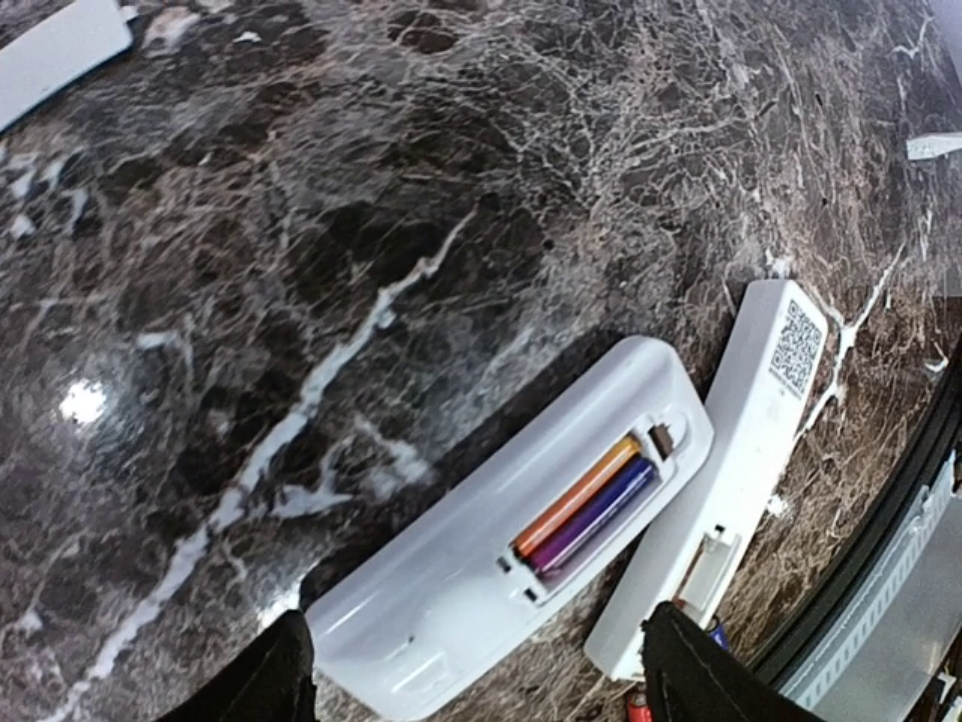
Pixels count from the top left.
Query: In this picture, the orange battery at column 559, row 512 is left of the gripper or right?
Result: right
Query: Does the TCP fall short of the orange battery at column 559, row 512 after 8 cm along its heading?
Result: no
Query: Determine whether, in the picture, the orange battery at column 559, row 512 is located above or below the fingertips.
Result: above
